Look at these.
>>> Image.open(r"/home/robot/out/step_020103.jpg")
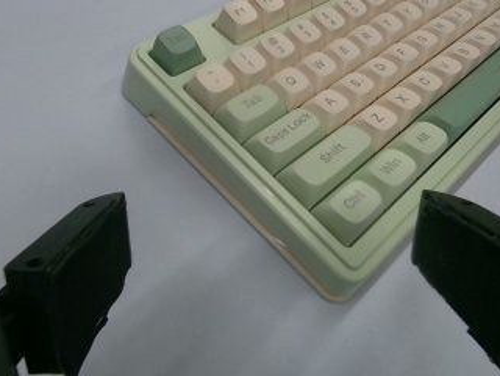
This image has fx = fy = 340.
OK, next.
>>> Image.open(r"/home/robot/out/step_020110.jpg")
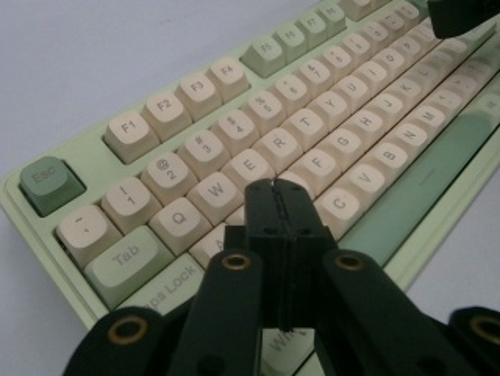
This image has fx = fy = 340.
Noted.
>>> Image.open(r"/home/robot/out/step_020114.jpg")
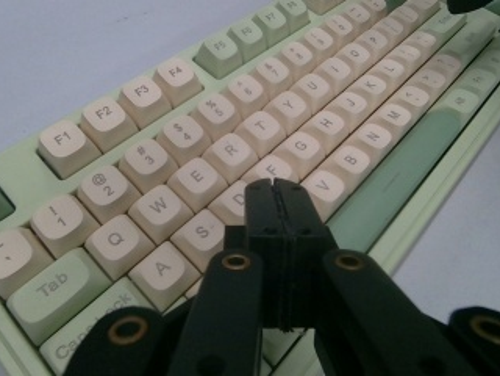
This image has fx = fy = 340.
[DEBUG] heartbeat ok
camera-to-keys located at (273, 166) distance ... 13.9 cm
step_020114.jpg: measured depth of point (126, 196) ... 12.4 cm
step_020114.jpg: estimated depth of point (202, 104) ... 14.7 cm
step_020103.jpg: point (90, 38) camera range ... 20.5 cm
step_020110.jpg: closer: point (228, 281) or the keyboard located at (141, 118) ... point (228, 281)
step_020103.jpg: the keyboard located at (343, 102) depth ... 14.7 cm
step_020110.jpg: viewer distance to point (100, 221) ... 12.1 cm
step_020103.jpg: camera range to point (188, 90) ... 14.6 cm
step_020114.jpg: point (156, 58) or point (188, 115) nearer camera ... point (188, 115)
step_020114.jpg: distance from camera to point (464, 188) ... 17.8 cm
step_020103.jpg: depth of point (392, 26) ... 18.2 cm
